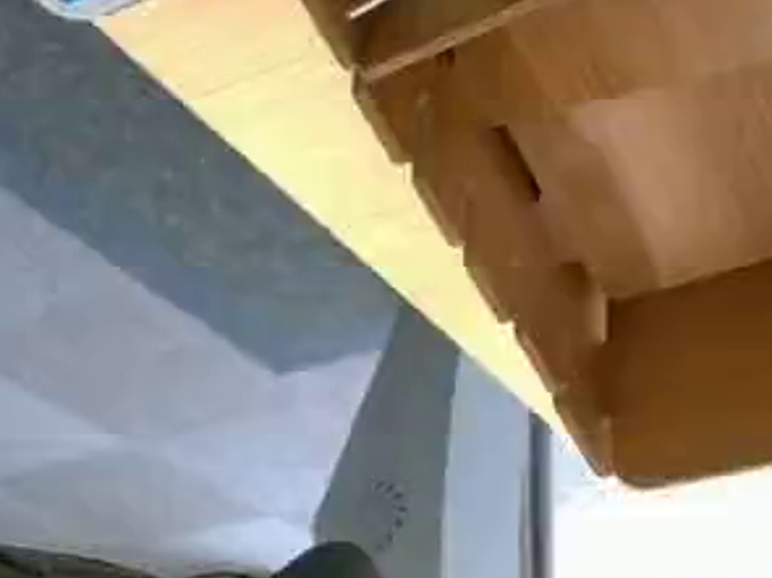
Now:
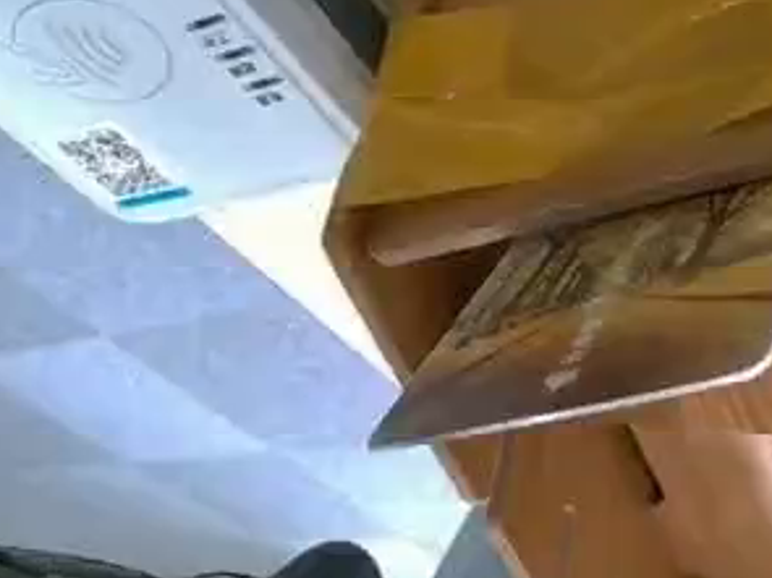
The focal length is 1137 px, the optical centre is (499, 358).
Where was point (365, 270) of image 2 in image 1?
out of view
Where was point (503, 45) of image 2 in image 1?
out of view
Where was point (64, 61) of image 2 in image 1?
out of view
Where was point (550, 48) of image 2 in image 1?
out of view
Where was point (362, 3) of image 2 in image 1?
out of view
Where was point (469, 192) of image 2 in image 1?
out of view
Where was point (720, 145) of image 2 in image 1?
out of view
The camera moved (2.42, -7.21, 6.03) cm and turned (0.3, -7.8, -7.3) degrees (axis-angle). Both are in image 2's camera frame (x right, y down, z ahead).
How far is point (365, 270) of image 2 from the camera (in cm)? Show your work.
Match in image 1: out of view, so can't triangulate
Depth: about 18.5 cm
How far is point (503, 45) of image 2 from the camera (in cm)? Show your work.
Match in image 1: out of view, so can't triangulate
Depth: about 18.8 cm
